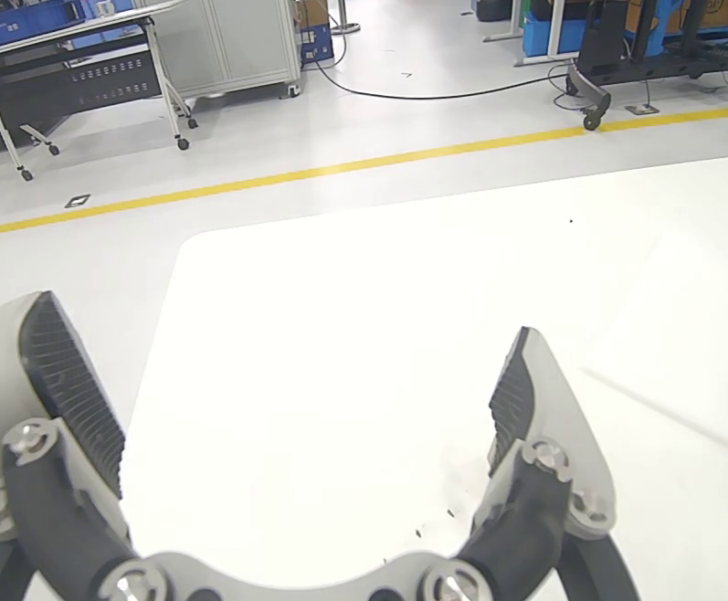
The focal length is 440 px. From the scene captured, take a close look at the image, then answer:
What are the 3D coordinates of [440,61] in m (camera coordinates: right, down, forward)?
(0.530, -1.657, 3.114)

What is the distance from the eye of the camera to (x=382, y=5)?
4706 millimetres

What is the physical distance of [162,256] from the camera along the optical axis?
1.723 meters

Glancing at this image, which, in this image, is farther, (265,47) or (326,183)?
(265,47)

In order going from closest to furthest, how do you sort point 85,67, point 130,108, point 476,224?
point 476,224, point 85,67, point 130,108

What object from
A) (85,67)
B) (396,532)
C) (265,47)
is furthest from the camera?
(265,47)

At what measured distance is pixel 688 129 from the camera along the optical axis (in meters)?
2.097

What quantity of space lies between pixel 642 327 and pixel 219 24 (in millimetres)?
3095

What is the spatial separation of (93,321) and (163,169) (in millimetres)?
1199

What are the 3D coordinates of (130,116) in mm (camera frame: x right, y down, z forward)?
(-1712, -1362, 3012)

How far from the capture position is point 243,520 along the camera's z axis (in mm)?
270

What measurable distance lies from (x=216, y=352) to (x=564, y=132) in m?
2.265

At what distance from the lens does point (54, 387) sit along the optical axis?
80 millimetres

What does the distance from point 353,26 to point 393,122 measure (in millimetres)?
2352

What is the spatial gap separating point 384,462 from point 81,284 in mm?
1767

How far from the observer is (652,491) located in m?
0.271

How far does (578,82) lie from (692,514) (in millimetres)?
2412

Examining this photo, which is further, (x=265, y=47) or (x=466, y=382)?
(x=265, y=47)

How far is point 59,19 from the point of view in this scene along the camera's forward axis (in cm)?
220.3

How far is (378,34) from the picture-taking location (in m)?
3.859

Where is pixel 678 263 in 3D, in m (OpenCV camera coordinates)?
(0.271, -0.032, 0.404)

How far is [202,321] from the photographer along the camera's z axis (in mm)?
396

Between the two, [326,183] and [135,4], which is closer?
[326,183]
